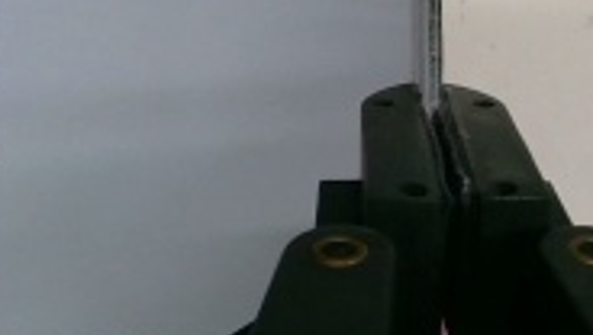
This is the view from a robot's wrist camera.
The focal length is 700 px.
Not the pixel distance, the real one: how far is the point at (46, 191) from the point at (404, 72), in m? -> 0.106 meters
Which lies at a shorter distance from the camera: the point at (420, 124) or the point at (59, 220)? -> the point at (420, 124)
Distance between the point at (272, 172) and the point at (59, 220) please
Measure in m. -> 0.055 meters
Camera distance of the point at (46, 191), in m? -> 0.187 meters
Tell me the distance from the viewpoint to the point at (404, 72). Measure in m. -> 0.214 meters
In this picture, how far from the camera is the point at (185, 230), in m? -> 0.188 meters
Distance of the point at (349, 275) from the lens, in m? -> 0.070 meters
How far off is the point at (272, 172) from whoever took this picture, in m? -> 0.197 meters
